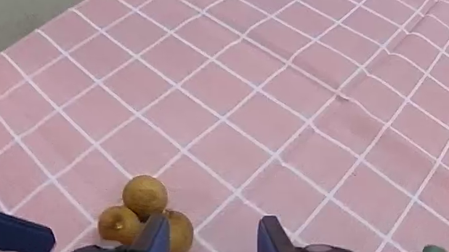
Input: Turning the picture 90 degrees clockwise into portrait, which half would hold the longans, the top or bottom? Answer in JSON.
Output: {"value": "top"}
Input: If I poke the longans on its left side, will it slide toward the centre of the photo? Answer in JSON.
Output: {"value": "yes"}
